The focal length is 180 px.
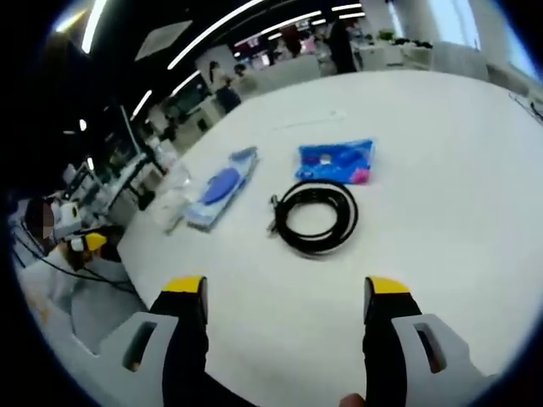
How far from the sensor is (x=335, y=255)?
0.195 meters

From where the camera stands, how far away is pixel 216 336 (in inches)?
6.62

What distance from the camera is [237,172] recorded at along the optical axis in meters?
0.391

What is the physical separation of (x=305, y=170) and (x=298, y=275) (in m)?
0.177

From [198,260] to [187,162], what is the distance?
1.717 ft

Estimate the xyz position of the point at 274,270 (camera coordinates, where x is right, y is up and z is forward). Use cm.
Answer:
(-0.9, -9.1, 21.2)

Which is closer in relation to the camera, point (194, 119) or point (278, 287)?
point (278, 287)

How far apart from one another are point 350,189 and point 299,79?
105.0cm

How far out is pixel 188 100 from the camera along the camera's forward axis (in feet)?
12.841

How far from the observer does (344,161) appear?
27.9 cm

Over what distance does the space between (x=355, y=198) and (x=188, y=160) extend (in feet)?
2.225

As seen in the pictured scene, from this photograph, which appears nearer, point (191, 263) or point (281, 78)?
point (191, 263)

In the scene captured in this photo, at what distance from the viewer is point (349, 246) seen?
0.641ft

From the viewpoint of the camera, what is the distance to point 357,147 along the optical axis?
0.871ft

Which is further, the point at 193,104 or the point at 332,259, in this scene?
the point at 193,104

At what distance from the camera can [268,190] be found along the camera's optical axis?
323 millimetres

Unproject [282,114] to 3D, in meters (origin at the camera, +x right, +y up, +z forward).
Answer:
(0.004, 0.298, 0.587)

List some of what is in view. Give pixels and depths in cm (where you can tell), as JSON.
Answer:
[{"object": "blue pouch", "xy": [336, 161], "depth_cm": 28.8}, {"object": "cable", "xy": [317, 216]}]
